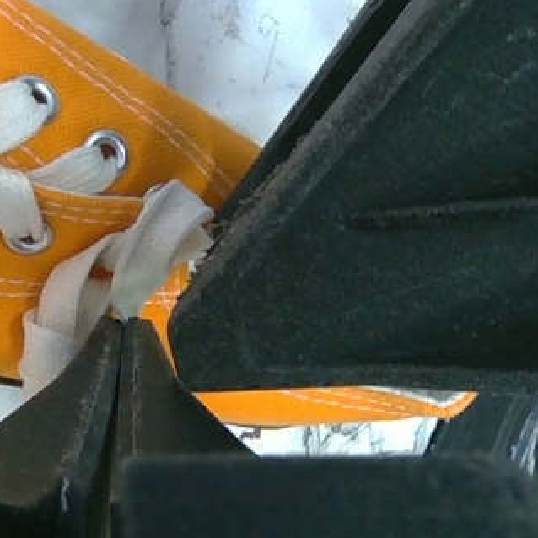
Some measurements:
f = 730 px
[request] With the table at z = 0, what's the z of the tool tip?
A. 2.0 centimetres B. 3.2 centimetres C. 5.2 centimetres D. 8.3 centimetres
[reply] C
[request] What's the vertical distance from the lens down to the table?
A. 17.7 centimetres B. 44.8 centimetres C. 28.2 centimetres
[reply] A
